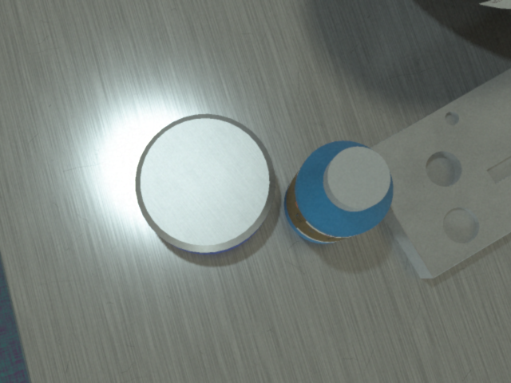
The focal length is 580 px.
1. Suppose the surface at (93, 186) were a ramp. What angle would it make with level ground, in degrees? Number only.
0
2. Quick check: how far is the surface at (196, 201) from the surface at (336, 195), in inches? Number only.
3.9
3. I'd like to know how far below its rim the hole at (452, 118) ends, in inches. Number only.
0.2
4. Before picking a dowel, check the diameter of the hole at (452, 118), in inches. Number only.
0.4
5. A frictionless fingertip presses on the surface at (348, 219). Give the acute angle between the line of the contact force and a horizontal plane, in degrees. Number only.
31
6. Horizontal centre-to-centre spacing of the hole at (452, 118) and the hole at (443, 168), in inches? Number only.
1.3
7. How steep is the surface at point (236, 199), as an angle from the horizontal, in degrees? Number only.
0
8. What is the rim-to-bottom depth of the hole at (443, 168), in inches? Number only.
0.4
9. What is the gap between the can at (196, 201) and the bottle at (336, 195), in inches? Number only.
0.3
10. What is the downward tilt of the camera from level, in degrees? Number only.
81
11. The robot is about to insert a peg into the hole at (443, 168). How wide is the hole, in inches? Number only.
0.9
